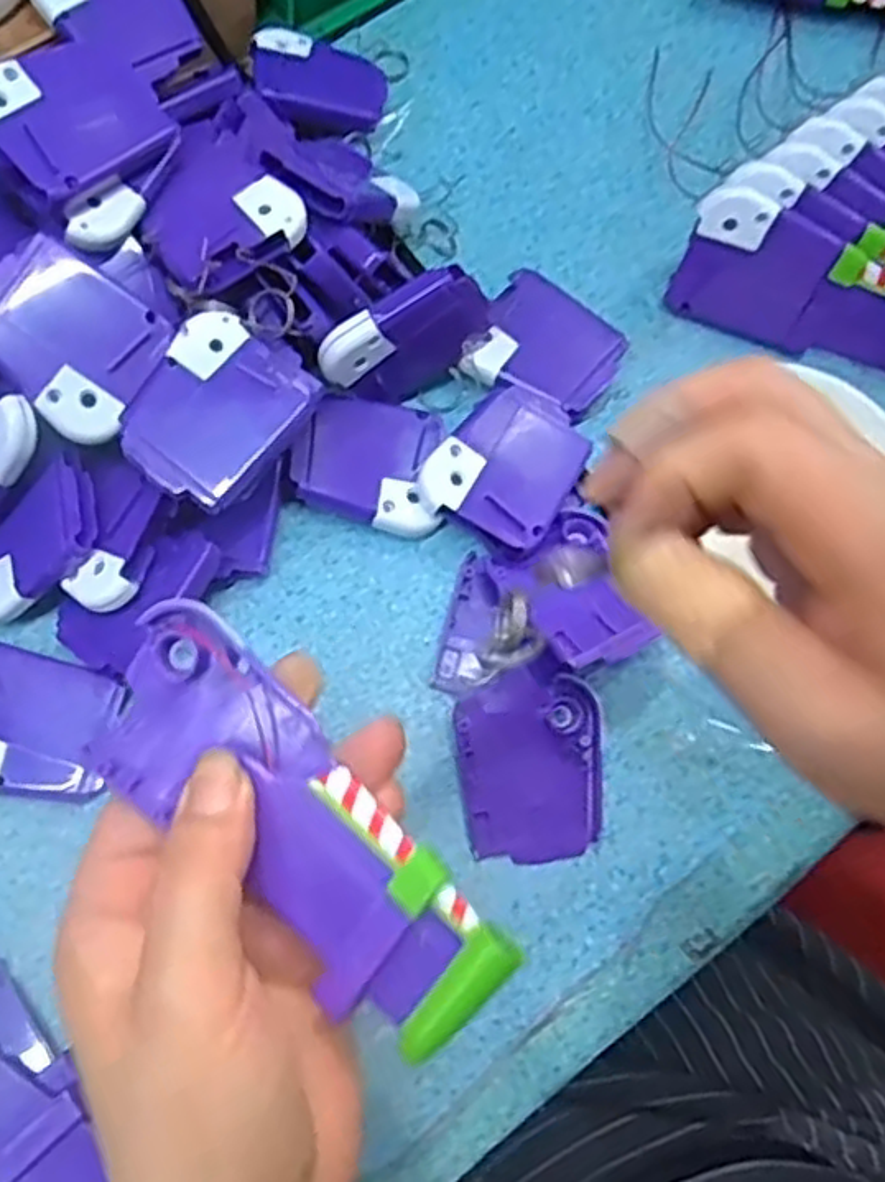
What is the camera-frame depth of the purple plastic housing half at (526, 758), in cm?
34.0
